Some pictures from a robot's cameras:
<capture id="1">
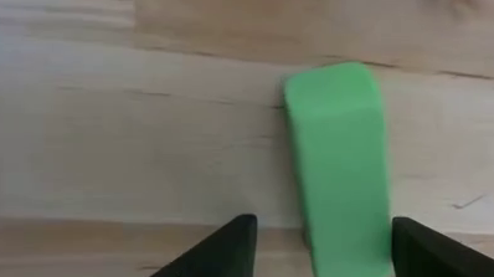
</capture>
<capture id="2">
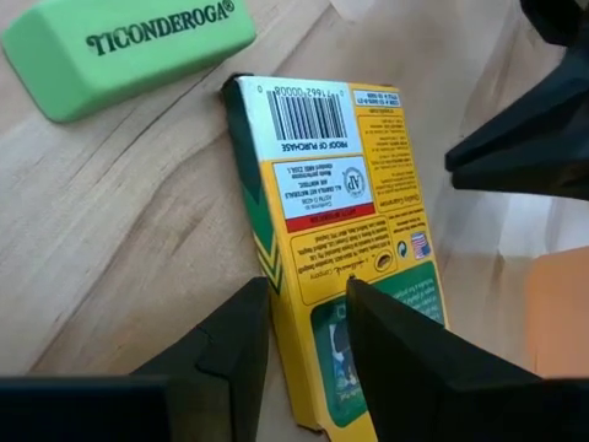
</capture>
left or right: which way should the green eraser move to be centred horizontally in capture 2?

right

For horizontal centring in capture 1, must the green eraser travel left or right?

left

